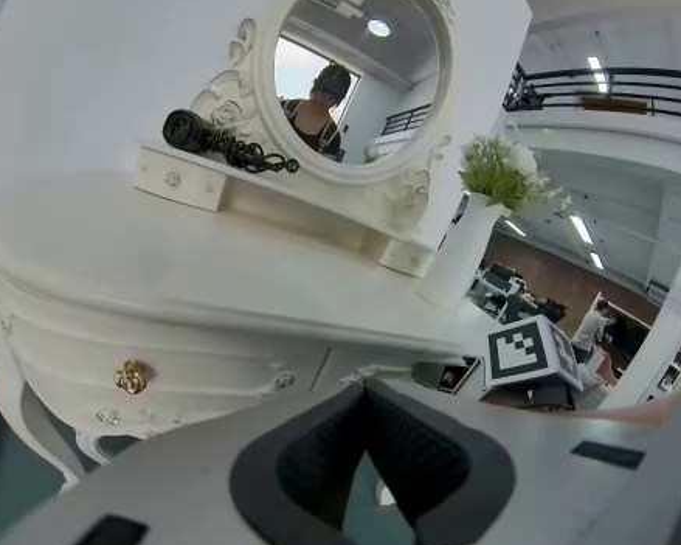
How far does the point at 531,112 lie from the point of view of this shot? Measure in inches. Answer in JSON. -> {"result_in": 77}
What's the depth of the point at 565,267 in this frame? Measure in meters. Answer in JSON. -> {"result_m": 4.23}
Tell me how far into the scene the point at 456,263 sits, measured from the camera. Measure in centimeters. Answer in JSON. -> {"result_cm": 42}
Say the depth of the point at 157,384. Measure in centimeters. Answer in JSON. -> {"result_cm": 20}
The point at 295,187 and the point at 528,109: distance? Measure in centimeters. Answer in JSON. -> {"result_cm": 388}
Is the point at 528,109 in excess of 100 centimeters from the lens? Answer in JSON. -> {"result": true}
